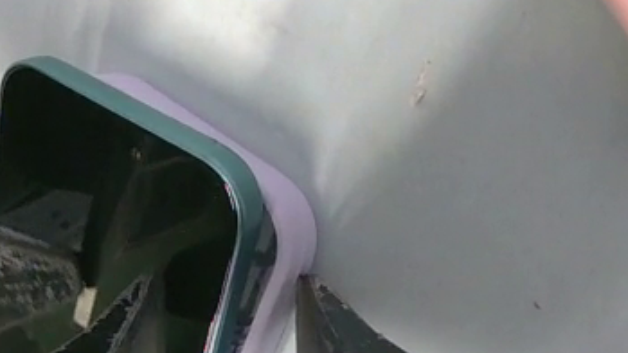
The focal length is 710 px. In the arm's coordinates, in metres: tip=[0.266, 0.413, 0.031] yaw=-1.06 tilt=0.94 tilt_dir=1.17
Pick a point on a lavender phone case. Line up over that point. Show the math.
Lavender phone case: pixel (290, 213)
Going straight down, the gripper lands at: (230, 287)
Error right in the picture ≈ 0.013 m
Error up in the picture ≈ 0.017 m
Picture right, in the arm's axes = (cos(yaw), sin(yaw)) = (cos(-1.06), sin(-1.06)) = (0.489, -0.872)
Picture up, in the arm's axes = (-sin(yaw), cos(yaw)) = (0.872, 0.489)
Move = error right × picture right + error up × picture up = 0.013 × (0.489, -0.872) + 0.017 × (0.872, 0.489) = (0.021, -0.003) m
New position = tip + move = (0.266, 0.413) + (0.021, -0.003) = (0.287, 0.410) m
Distance to move = √(0.021² + (-0.003)²) = 0.021 m
Already lined up (within 0.02 m)? 0.021 ≥ 0.02, so no
